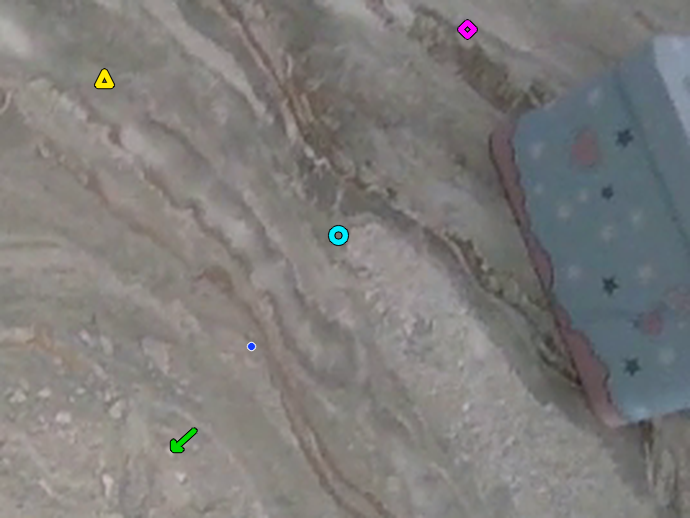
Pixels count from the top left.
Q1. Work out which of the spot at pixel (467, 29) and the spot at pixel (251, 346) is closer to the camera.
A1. spot at pixel (251, 346)

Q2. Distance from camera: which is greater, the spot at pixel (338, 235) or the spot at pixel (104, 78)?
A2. spot at pixel (338, 235)

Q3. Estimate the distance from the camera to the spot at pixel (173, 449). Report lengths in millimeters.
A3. 259

